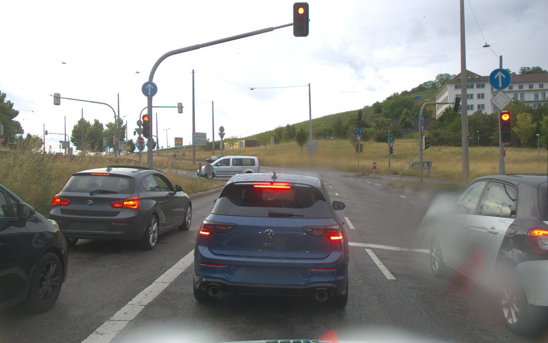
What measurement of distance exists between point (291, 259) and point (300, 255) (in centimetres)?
11

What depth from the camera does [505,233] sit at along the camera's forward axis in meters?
4.90

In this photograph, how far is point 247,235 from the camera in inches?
185

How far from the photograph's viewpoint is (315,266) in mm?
4621

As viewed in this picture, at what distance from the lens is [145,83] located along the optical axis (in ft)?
57.9

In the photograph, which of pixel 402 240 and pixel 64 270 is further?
pixel 402 240

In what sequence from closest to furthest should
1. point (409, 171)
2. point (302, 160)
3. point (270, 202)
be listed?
point (270, 202)
point (409, 171)
point (302, 160)

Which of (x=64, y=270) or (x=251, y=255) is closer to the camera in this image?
(x=251, y=255)

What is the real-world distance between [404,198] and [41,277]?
66.1 ft

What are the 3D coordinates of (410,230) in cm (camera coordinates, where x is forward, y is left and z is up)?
(1234, -352, -159)

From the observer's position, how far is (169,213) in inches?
376

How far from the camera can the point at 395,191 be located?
27093 millimetres

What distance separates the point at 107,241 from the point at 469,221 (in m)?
6.56

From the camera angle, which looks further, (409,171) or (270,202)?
(409,171)

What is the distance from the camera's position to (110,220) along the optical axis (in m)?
7.75

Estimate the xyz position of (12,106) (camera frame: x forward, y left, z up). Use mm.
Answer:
(71974, 41608, 9274)

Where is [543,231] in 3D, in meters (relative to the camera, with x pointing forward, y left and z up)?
(4.38, -2.52, -0.57)

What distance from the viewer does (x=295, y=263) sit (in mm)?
4652

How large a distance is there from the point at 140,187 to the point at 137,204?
0.34m

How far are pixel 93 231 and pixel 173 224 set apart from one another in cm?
225

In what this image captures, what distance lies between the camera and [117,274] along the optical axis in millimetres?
7676

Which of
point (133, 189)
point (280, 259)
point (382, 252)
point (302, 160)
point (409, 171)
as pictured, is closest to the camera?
point (280, 259)

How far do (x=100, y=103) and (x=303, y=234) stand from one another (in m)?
40.5
